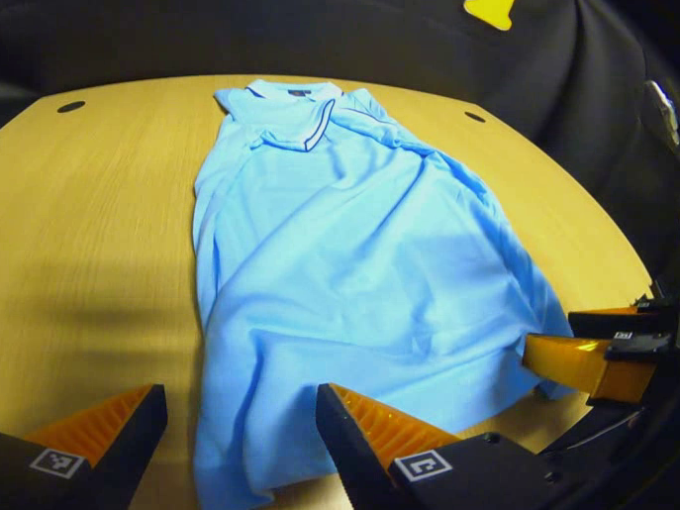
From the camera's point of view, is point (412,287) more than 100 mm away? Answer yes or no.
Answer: yes
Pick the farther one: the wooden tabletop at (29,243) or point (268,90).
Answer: point (268,90)
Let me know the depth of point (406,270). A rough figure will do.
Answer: approximately 231 mm
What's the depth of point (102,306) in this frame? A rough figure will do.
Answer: approximately 152 mm
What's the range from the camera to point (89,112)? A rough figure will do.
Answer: approximately 325 mm
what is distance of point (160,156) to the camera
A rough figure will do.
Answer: approximately 272 mm
